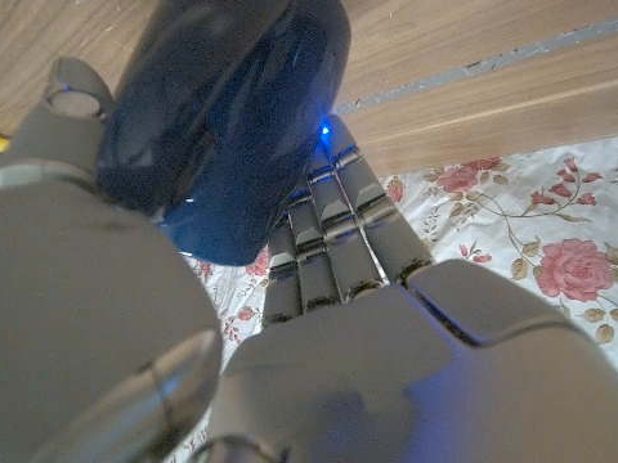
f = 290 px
> Need depth of point (258, 327) from the camera. Use inches. A rough figure will do. Digits only.
27
> Checking: how far is point (386, 163) from my camera right now? Use inches. A rough figure will do. Digits only.
20
> How far into the scene is point (375, 116), counting from the camera? Use inches. A rough figure will do. Digits only.
14
> Give the depth of point (532, 153) relative to the camera. Use inches. A rough figure will do. Digits only.
18
> How far apart are point (375, 116) and point (446, 27) in real space, point to point? Use inches. A rough figure will do. Digits only.
5
> In the actual world, point (258, 327) is how far from point (386, 163)? Use inches. A rough figure will do. Digits only.
18
> How far from point (576, 219) is point (603, 270)? Use inches. A rough figure will do. Digits only.
3
> Check which of point (446, 27) and point (576, 219) is farther from the camera.
point (576, 219)
